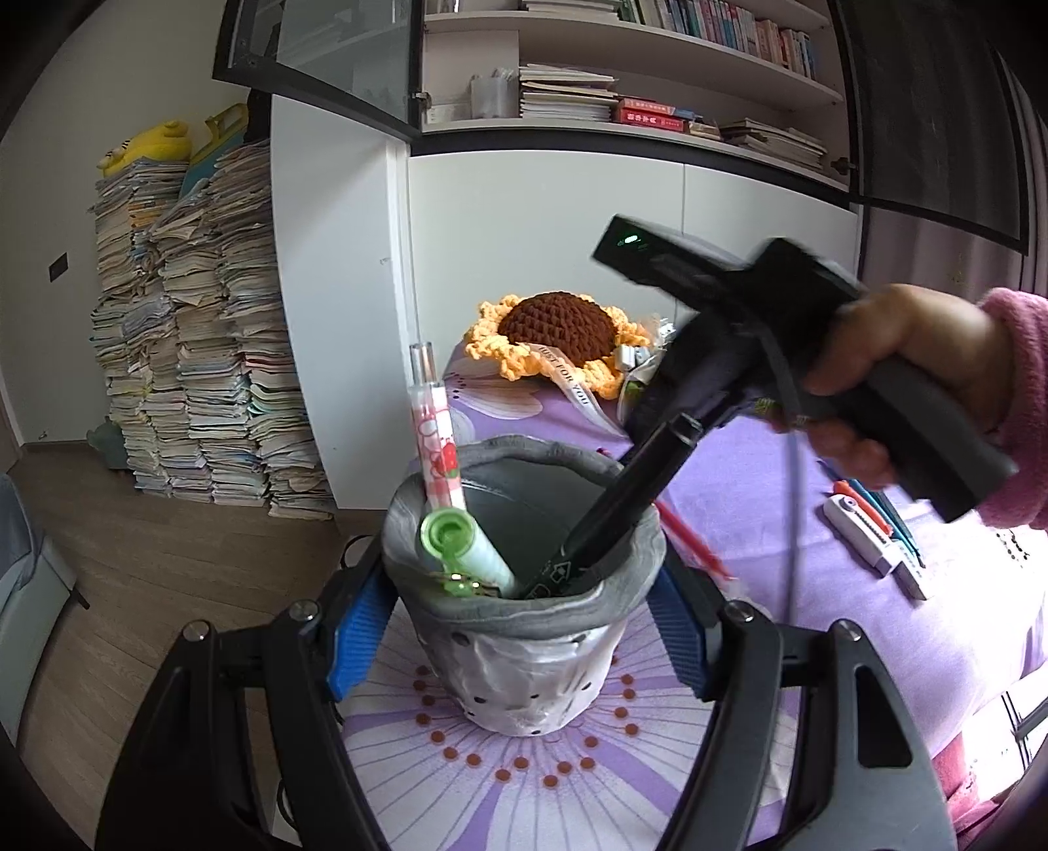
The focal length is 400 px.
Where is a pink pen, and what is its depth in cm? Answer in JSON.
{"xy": [434, 438], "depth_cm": 9.7}
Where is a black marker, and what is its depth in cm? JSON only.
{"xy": [656, 462], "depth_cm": 8.4}
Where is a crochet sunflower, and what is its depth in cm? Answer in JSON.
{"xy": [583, 329], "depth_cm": 38.9}
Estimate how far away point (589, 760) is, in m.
0.118
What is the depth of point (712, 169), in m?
0.618
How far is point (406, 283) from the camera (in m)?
0.685
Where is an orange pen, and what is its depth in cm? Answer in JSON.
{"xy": [845, 489], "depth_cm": 23.6}
